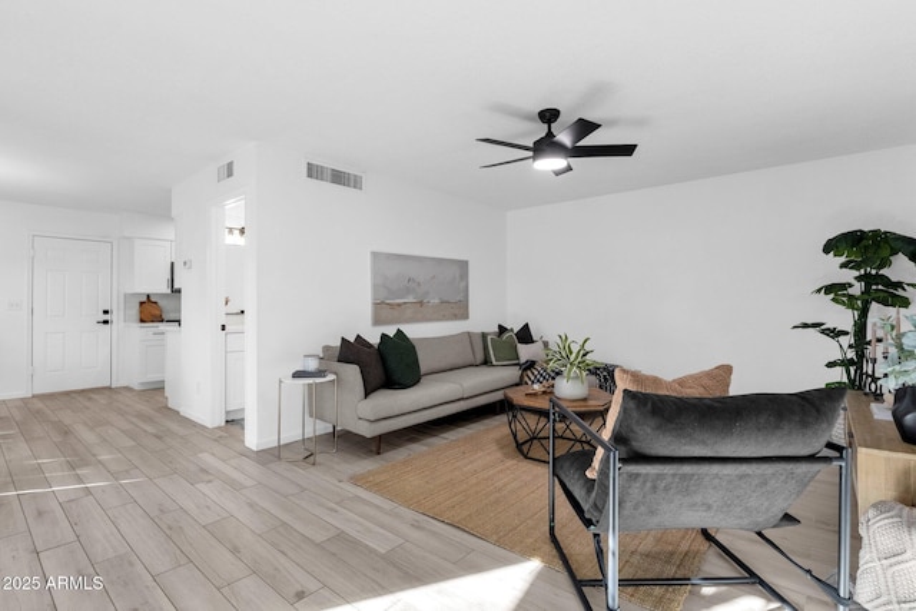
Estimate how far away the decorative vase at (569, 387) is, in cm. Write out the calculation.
Endpoints: (553, 387), (589, 387)
Physical size ~ 27.5 cm
Size in the image = 589 - 553 = 36 px
Focal length ~ 440 px
Depth = focal length * physical size / size in the image = 440 * 27.5 / 36 = 336.1 cm
